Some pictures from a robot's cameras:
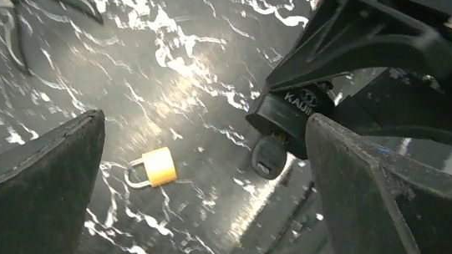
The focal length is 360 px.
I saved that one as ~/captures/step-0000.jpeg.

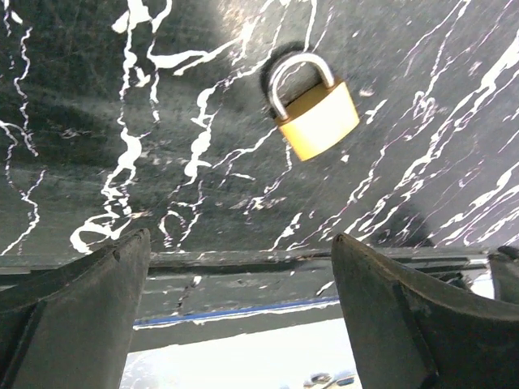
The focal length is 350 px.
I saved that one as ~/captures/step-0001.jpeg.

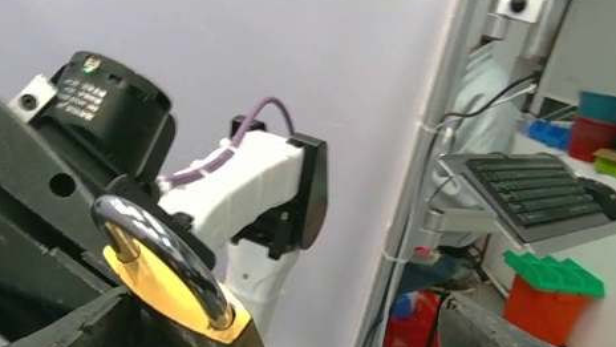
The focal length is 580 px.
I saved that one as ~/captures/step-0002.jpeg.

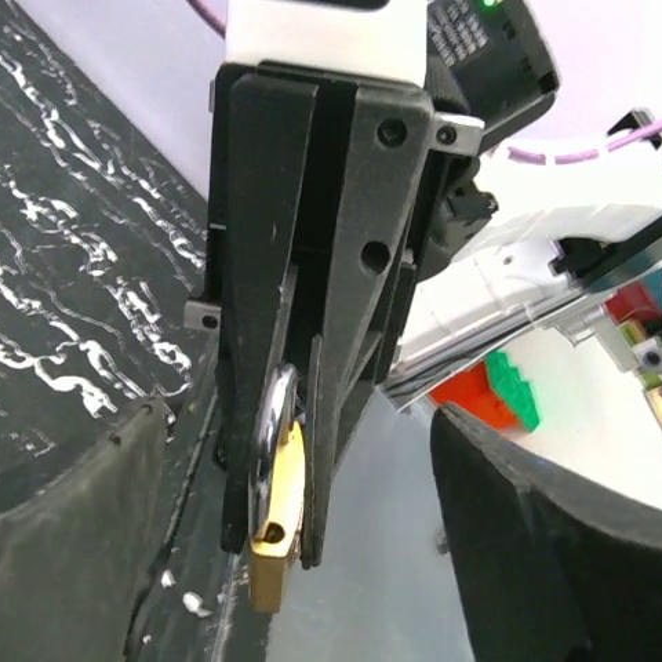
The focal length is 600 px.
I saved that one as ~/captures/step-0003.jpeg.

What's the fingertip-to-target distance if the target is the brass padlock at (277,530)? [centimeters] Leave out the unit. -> 3.1
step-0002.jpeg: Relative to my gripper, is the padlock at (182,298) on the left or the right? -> left
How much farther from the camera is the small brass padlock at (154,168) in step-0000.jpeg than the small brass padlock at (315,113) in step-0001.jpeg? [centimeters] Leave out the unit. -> 24.0
